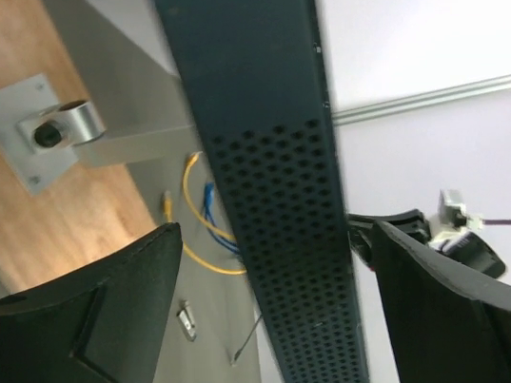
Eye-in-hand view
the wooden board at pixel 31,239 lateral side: Left.
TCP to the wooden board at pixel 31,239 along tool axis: 10 centimetres.
